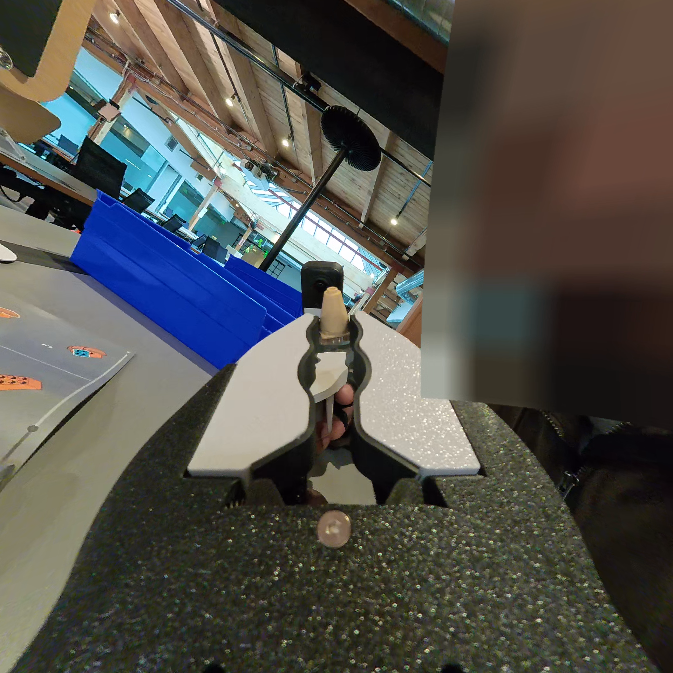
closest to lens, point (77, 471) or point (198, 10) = point (77, 471)
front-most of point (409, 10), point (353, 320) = point (353, 320)
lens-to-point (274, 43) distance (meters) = 2.161
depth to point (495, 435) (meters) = 0.071
